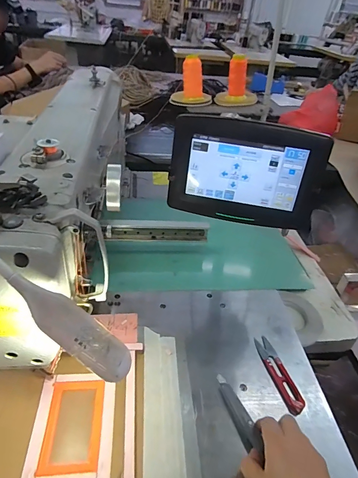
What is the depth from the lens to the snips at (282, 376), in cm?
47.1
